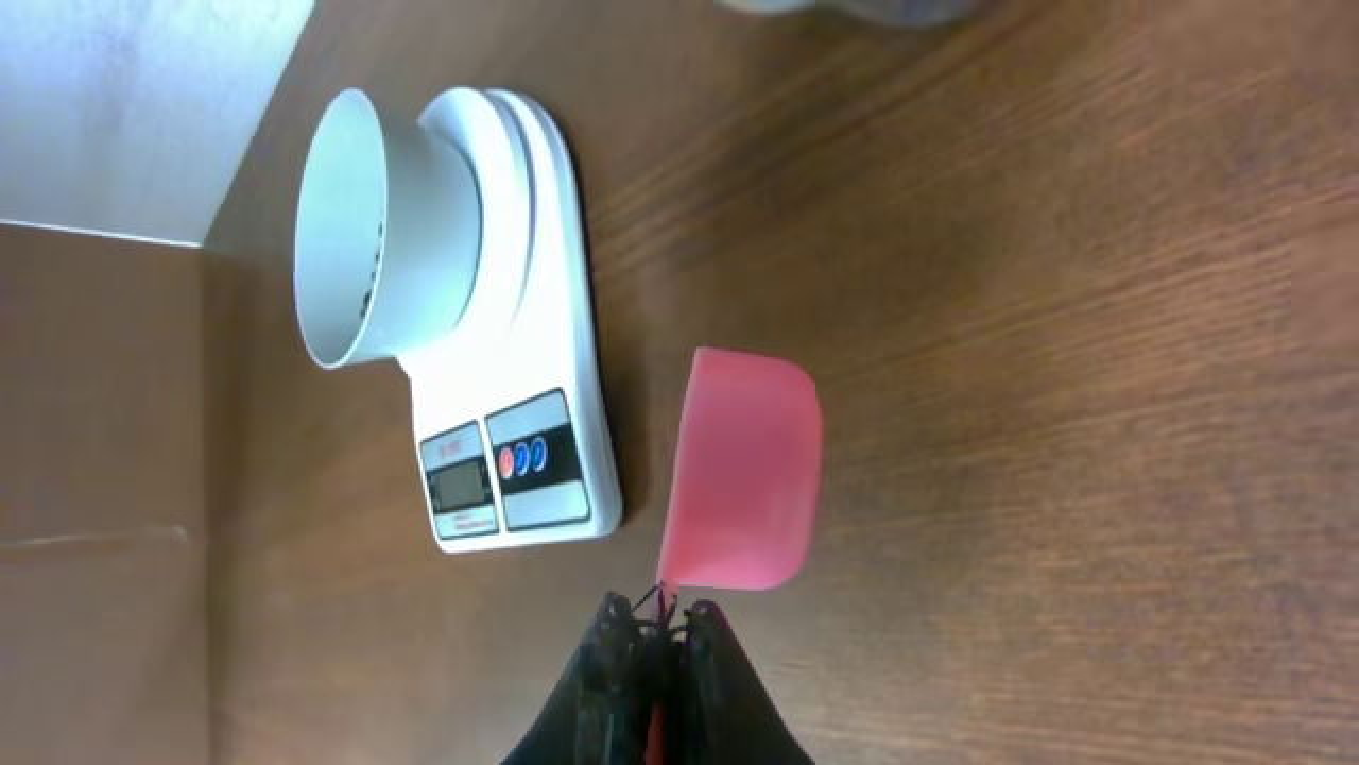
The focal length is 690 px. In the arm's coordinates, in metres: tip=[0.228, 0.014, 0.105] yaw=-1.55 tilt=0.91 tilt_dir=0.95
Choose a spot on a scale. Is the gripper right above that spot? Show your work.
Scale: pixel (506, 402)
Going straight down, the gripper lands at: (1003, 539)
Gap right in the picture ≈ -0.208 m
Gap up in the picture ≈ 0.037 m
Picture right, in the arm's axes = (cos(yaw), sin(yaw)) = (cos(-1.55), sin(-1.55)) = (0.021, -1.000)
Picture up, in the arm's axes = (-sin(yaw), cos(yaw)) = (1.000, 0.021)
Move = gap right × picture right + gap up × picture up = -0.208 × (0.021, -1.000) + 0.037 × (1.000, 0.021) = (0.033, 0.209) m
New position = tip + move = (0.228, 0.014) + (0.033, 0.209) = (0.261, 0.223) m
Distance to move = √(0.033² + 0.209²) = 0.212 m
Lined up (within 0.02 m)? 0.212 ≥ 0.02, so no
